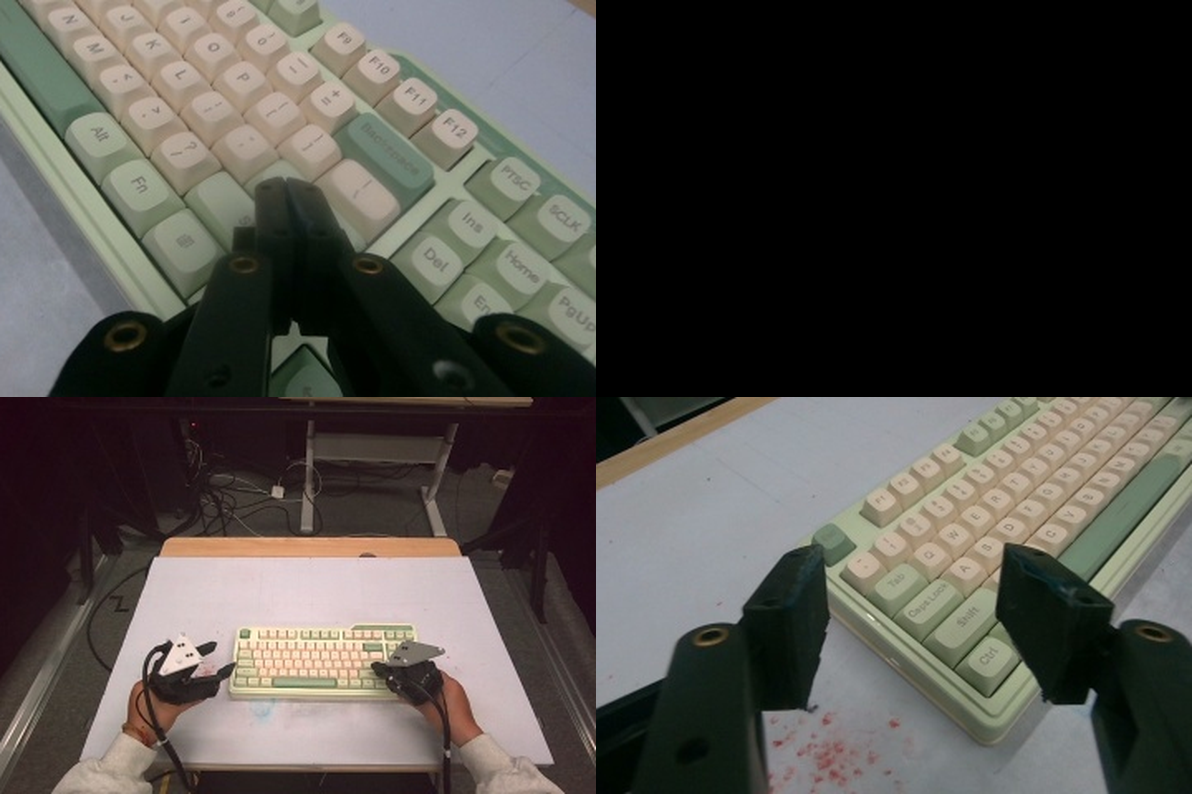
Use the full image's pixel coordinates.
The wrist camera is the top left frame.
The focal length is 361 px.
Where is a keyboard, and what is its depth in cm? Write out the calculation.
Pixel: (179, 75)
Edges: (15, 132), (592, 202)
Span in pixels = sqrt((592 - 15)^2 + (202 - 132)^2) = 581 px
Real span: about 21.2 cm
Distance from the camera = focal length * real span / span in pixels = 361 * 21.2 / 581 = 13.2 cm
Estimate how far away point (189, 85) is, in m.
0.131
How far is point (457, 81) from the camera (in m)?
0.210
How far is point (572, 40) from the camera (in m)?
0.253
